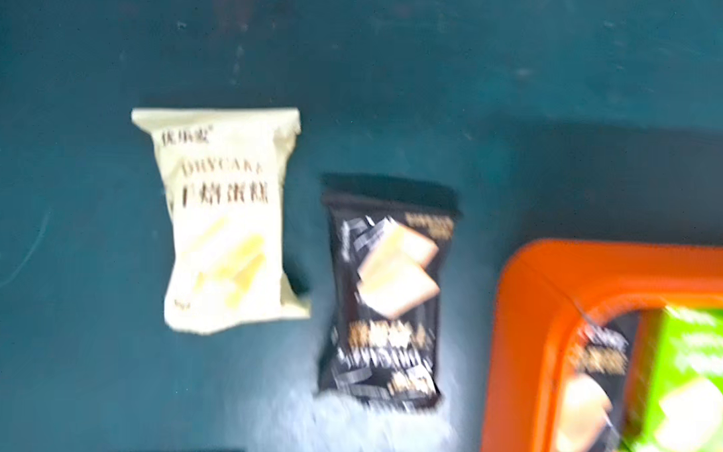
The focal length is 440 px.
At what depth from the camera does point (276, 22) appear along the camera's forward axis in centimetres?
16.0

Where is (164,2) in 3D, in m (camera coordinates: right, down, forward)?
(-0.064, -0.070, 0.159)

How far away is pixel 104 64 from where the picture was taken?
16.3 centimetres

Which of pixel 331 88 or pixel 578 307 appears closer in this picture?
pixel 578 307

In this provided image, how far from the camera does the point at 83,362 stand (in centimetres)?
18.2

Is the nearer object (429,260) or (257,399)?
(429,260)

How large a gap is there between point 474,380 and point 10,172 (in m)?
0.187

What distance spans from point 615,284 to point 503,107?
0.073m

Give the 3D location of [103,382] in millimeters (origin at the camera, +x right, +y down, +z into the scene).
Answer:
(-99, 57, 184)

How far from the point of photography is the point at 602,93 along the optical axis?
16.2cm

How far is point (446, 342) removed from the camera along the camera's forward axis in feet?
0.595

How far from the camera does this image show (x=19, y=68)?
164 mm

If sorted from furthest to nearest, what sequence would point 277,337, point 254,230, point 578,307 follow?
point 277,337 → point 254,230 → point 578,307

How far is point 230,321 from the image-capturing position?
0.536ft

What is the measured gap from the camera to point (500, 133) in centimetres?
16.5

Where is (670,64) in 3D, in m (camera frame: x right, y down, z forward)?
(0.119, -0.058, 0.159)

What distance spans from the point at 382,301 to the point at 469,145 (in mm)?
64

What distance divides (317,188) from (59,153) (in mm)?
89

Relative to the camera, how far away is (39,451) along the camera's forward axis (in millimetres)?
189

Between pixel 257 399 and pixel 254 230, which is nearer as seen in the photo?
pixel 254 230

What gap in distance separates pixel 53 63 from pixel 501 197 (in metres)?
0.163

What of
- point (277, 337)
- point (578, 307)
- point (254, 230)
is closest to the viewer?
point (578, 307)

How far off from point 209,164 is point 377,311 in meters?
0.074
